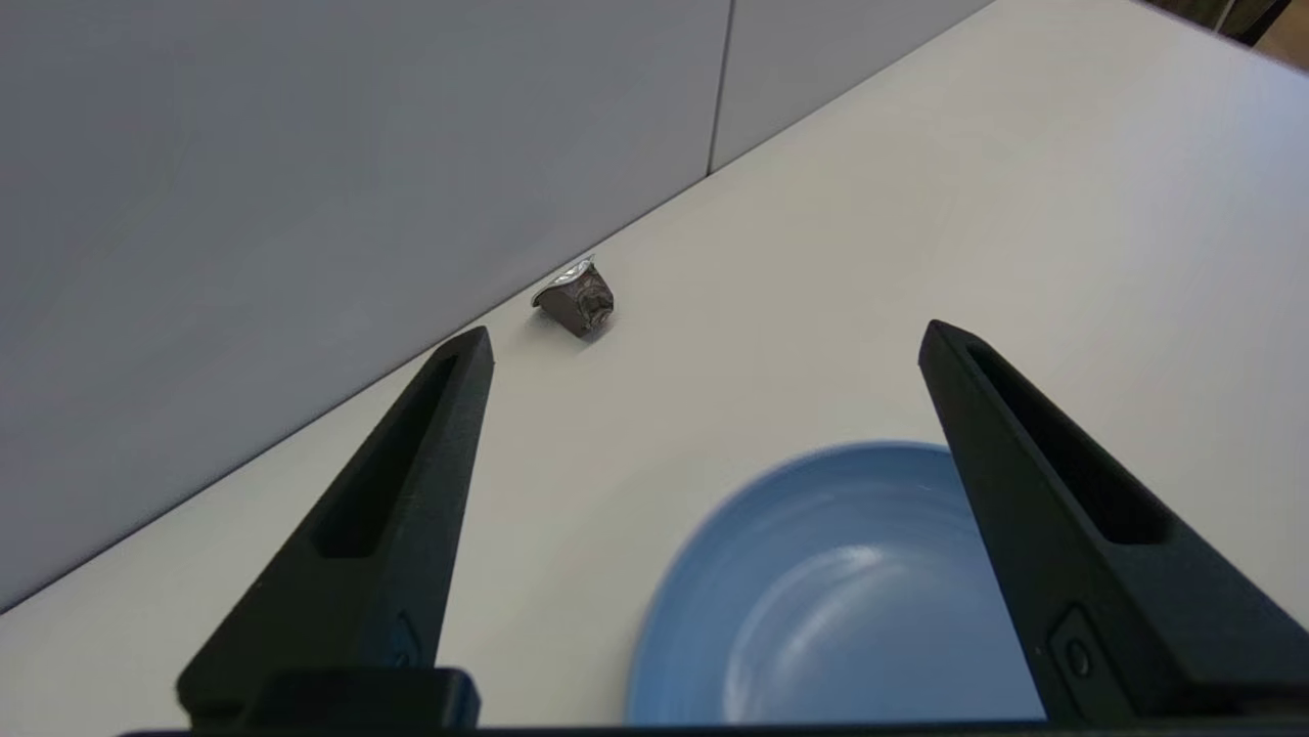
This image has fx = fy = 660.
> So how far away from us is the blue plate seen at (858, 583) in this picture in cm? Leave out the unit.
24.8
